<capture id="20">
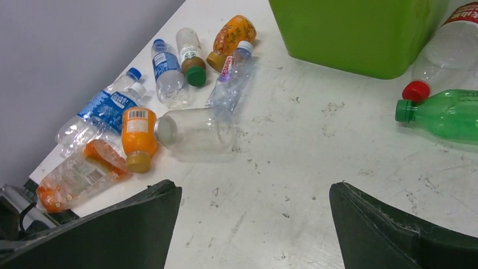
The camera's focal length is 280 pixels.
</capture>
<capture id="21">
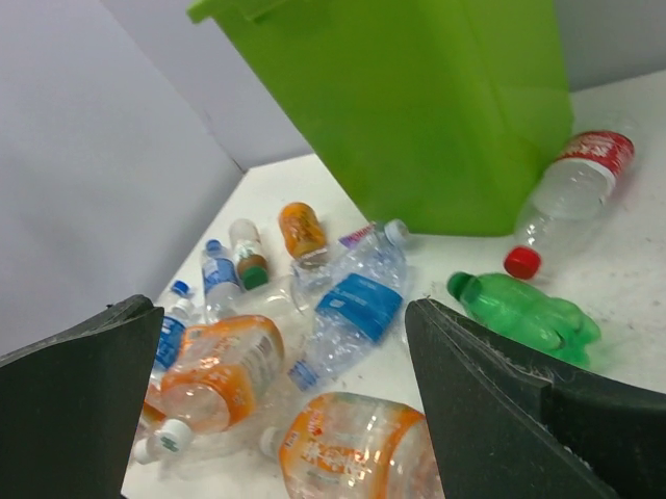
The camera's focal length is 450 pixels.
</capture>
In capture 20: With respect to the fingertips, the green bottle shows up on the right side of the frame.
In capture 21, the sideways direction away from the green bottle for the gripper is left.
